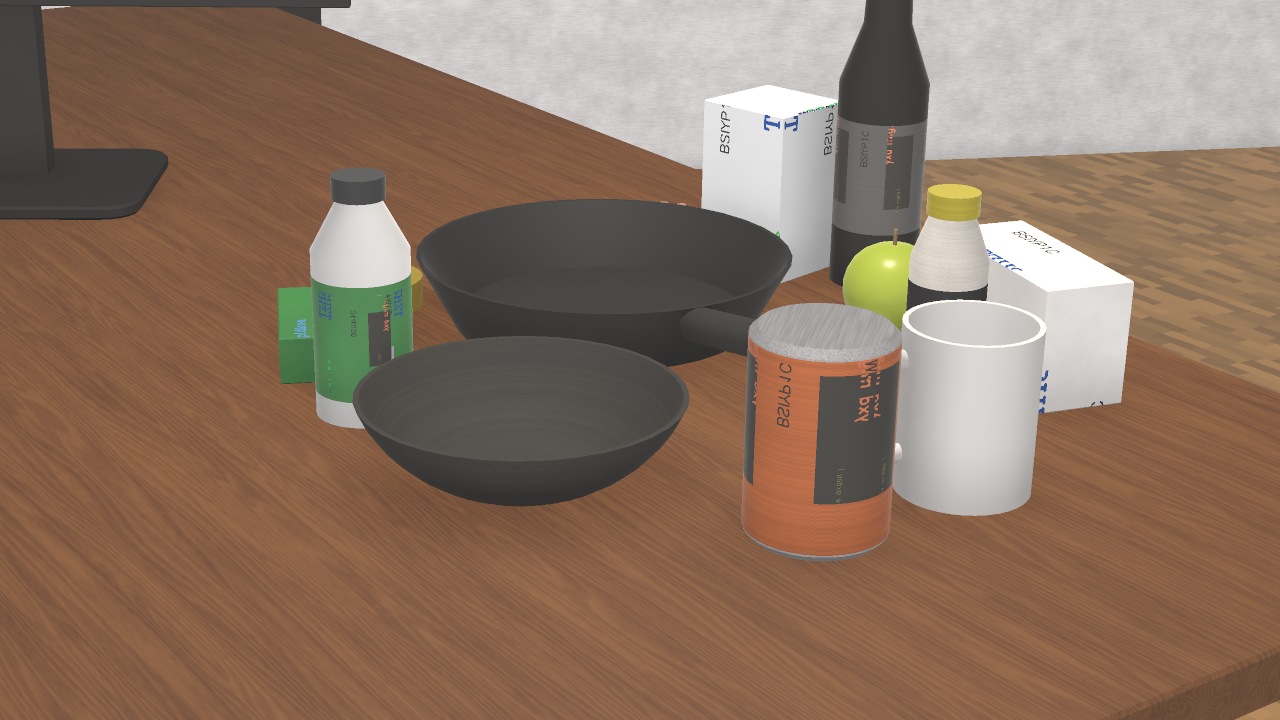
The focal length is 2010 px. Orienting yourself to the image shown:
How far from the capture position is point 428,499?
1.036 meters

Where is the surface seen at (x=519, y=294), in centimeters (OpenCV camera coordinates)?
(-8.0, -4.3, 132.9)

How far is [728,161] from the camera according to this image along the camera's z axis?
1.370m

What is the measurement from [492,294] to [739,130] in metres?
0.201

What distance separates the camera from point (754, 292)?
3.982 feet

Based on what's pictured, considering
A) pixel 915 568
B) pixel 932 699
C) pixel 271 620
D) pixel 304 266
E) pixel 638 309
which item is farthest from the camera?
pixel 304 266

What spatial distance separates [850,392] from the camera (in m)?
0.942

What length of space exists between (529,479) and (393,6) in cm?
316.1

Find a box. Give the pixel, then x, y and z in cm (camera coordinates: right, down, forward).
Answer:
[774,167], at (9.0, -12.9, 134.2)

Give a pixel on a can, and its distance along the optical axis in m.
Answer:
(820, 430), 0.948 m

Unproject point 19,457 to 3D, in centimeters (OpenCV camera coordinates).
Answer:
(-33.2, 5.2, 107.7)

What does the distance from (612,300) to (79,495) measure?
409mm

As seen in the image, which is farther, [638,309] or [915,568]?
[638,309]

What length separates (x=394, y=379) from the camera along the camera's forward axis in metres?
1.089

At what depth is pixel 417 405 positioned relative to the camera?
1094 mm

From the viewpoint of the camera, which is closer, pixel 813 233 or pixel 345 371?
pixel 345 371

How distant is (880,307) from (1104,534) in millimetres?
281

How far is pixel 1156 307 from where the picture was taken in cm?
347.6

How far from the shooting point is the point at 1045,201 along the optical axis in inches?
160.63
